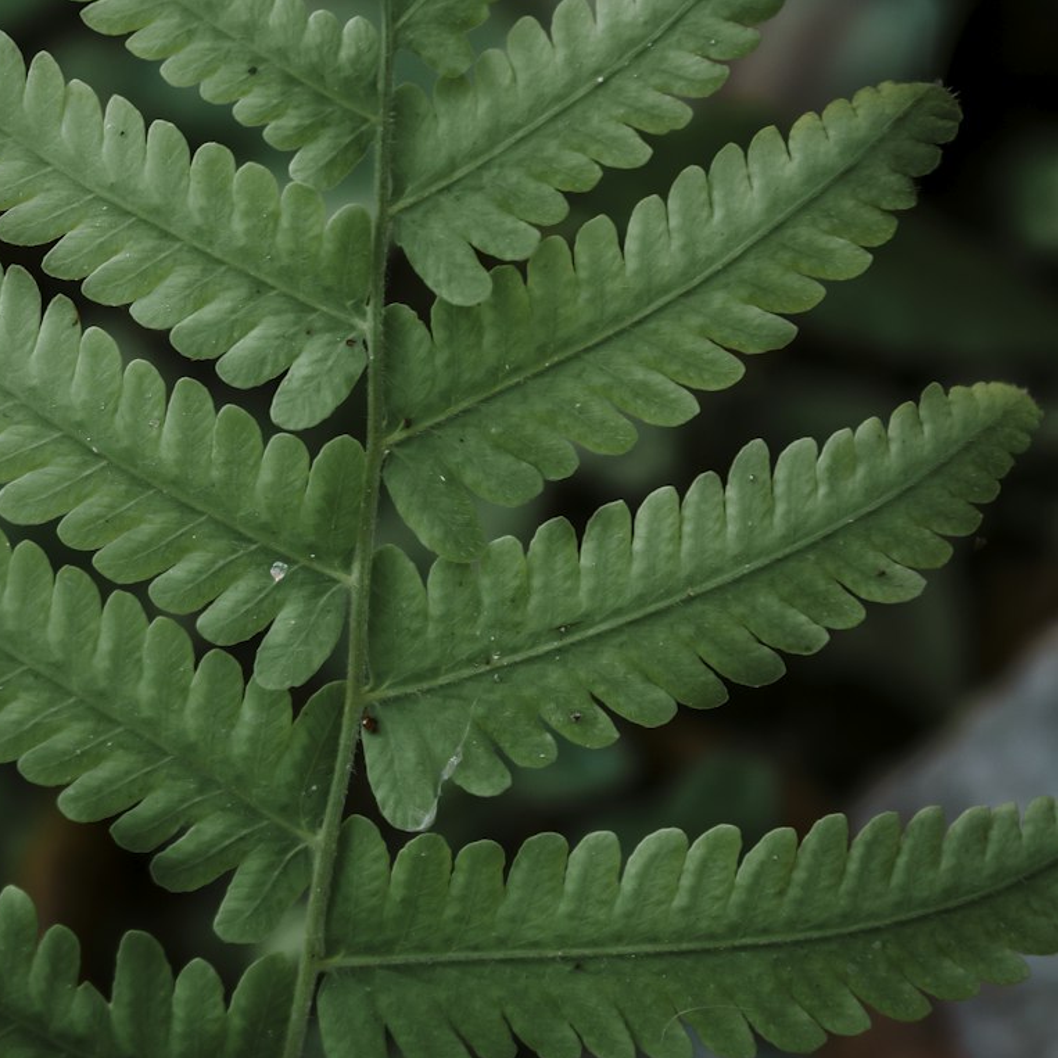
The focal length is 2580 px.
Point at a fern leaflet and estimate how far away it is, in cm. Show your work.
Position in the image: (666, 592)
Opposite edges: (366, 748), (1033, 423)
Size in the image = sqrt((1033 - 366)^2 + (748 - 423)^2) = 742 px
Physical size ≈ 7.2 cm
Depth = focal length * physical size / size in the image = 2580 * 7.2 / 742 = 25.0 cm
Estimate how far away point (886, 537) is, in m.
0.248
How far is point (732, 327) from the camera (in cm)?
24.9
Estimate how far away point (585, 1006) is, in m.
0.249
